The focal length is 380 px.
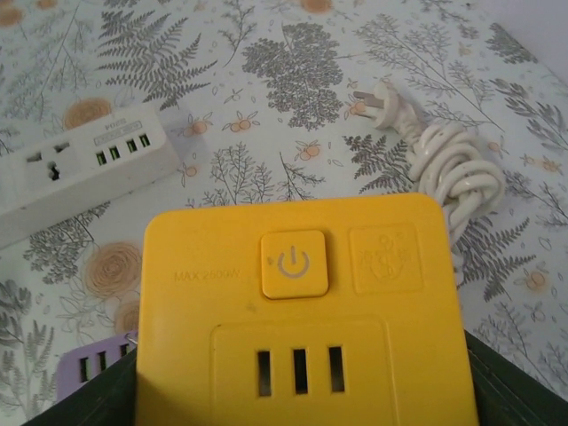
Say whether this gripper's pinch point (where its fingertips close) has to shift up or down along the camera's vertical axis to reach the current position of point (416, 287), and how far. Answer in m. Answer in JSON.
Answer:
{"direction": "up", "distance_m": 0.021}

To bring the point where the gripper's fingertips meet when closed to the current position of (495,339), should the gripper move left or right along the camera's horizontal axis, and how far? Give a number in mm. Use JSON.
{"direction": "right", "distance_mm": 121}

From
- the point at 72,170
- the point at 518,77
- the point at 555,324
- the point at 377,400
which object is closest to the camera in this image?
the point at 377,400

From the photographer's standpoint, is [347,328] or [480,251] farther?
[480,251]

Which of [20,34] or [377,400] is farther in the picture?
[20,34]

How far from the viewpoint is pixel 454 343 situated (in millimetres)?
64

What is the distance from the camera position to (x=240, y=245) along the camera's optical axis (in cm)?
7.1

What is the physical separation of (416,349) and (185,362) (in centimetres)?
4.0

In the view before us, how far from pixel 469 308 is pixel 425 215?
192mm

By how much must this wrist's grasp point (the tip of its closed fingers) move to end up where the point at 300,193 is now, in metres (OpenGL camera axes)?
(0.005, 0.049, -0.184)

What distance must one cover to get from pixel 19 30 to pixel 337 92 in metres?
0.32

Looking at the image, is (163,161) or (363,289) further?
(163,161)

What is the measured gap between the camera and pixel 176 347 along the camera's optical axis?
0.07 metres

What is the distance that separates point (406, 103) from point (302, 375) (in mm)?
260

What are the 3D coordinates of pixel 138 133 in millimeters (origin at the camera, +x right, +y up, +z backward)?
(-103, 56, -277)

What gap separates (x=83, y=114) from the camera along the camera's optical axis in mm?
330

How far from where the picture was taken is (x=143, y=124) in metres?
0.28

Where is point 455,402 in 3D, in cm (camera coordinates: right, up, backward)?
(2.9, -3.2, -6.2)

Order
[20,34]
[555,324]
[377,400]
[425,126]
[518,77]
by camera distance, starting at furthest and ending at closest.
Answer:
[20,34]
[518,77]
[425,126]
[555,324]
[377,400]

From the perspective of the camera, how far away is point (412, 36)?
1.140 feet

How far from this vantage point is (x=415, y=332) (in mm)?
65

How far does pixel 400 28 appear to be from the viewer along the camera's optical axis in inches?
13.92

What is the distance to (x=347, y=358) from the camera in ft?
0.21

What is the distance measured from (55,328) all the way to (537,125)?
377 millimetres

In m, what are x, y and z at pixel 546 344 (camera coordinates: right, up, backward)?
(0.157, -0.079, -0.217)

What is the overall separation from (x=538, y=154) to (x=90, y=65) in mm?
391

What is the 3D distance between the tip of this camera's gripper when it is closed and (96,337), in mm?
197
